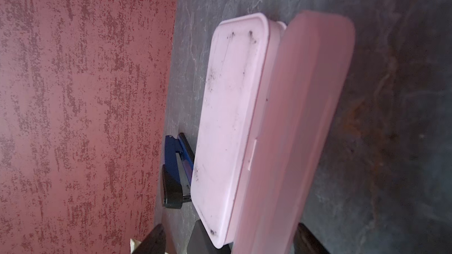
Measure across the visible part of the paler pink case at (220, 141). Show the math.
Physical size ≈ 19.4 cm
Edge pixels: (201, 220), (253, 14)
Size in the image = √((253 − 201)² + (220 − 14)²) = 212 px
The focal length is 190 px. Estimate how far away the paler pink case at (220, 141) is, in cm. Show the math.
Depth = focal length × physical size ÷ size in the image = 190 × 19.4 ÷ 212 = 17.4 cm
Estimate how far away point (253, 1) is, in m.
0.187
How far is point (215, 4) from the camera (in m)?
0.263
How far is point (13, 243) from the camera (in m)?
0.478
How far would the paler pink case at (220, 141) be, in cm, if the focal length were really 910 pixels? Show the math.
Depth = focal length × physical size ÷ size in the image = 910 × 19.4 ÷ 212 = 83.3 cm
